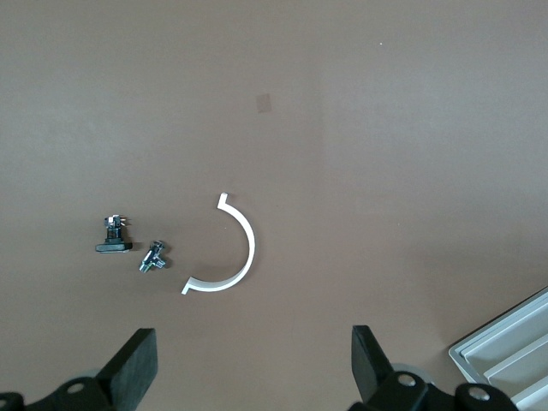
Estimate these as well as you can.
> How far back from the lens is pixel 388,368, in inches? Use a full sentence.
The distance from the camera to pixel 388,368 is 4.5 inches.
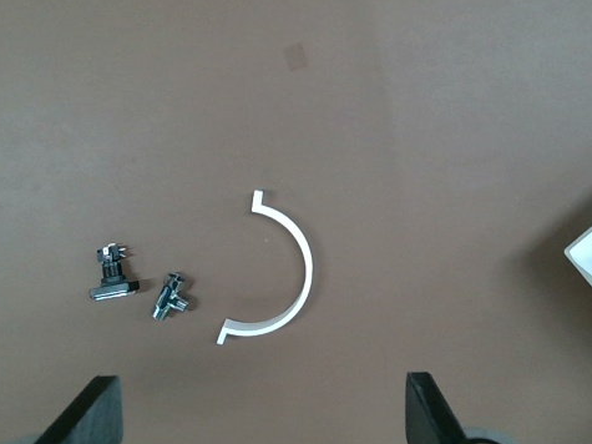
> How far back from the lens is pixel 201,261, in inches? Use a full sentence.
The distance from the camera to pixel 201,261 is 24.0 inches.
